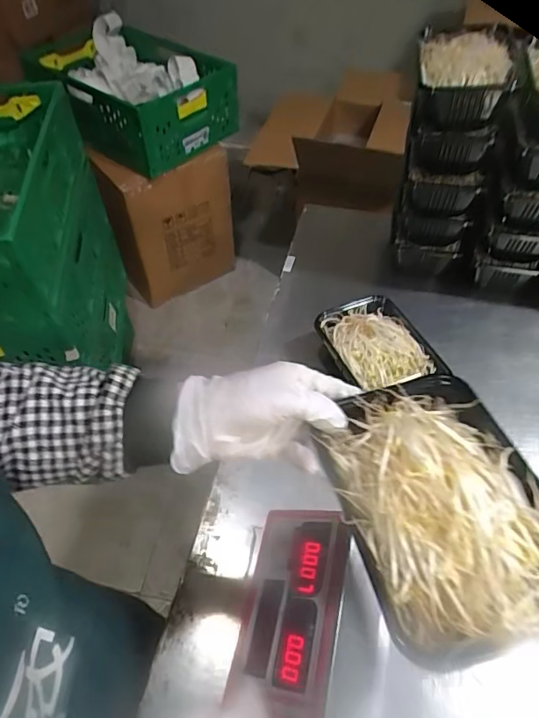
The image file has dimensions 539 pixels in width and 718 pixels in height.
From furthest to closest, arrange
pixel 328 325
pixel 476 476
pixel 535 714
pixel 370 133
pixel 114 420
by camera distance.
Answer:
pixel 370 133 > pixel 328 325 > pixel 535 714 > pixel 114 420 > pixel 476 476

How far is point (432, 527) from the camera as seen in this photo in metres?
0.28

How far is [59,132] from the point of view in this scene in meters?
1.12

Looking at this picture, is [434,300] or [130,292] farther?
[130,292]

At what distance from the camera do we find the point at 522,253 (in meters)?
0.74

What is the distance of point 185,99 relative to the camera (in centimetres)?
141.7

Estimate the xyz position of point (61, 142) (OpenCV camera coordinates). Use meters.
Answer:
(-0.488, -0.509, 1.149)

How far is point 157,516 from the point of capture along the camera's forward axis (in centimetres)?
143.7

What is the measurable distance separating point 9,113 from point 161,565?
1248mm

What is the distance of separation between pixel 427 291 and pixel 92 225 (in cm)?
94.6

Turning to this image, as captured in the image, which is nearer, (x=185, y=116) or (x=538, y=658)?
(x=538, y=658)

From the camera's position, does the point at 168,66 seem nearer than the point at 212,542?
No

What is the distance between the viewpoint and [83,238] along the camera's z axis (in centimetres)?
125.8

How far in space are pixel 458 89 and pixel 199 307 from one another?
1.50 meters

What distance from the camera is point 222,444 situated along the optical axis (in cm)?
34.1

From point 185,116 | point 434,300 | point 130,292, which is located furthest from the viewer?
point 130,292

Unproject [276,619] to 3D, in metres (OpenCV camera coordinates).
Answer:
(0.007, 0.247, 0.463)

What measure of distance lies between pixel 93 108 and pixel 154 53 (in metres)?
0.34

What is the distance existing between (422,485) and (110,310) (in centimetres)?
125.4

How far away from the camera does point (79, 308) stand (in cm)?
117.1

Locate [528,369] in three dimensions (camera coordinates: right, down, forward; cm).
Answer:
(38.4, 1.6, 72.3)

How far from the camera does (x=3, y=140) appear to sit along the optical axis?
50.29 inches

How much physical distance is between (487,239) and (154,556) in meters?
1.18
